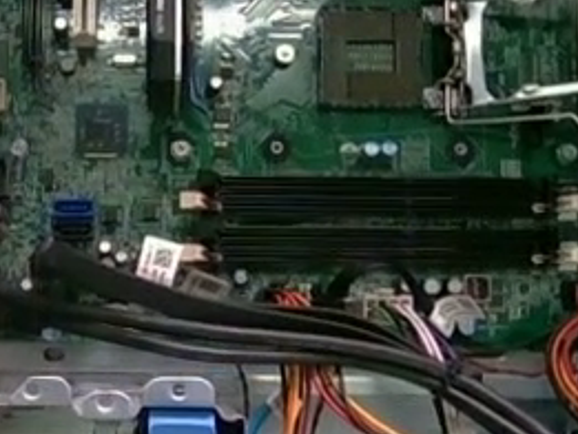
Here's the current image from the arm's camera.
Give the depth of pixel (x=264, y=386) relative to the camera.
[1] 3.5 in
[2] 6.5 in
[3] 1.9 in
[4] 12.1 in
4
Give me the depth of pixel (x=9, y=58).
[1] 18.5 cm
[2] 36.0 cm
2
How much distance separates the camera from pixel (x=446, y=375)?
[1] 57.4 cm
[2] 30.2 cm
2
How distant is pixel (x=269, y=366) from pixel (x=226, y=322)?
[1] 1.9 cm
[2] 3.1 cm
2
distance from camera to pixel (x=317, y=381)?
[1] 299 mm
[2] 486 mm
1
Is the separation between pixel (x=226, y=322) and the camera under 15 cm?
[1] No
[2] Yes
1
